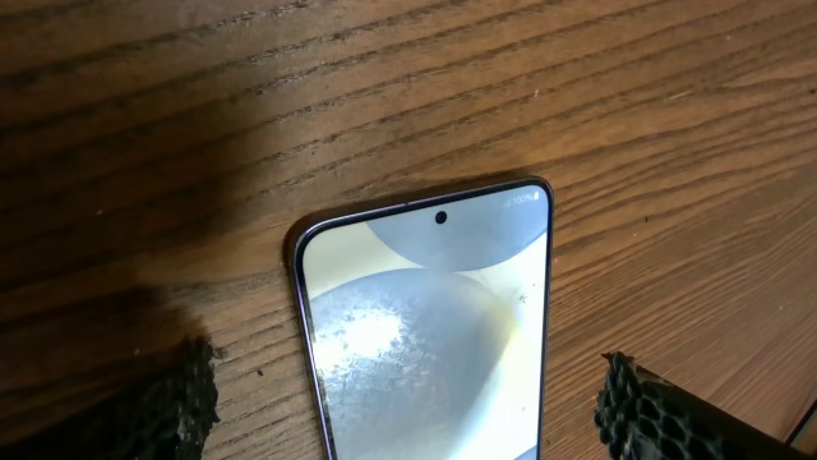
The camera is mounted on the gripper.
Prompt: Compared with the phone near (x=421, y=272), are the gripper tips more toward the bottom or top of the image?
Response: Bottom.

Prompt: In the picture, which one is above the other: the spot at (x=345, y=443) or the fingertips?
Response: The fingertips.

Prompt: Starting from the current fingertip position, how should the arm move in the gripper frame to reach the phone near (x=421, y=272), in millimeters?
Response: Right by 4 millimetres, up by 15 millimetres, forward by 22 millimetres.

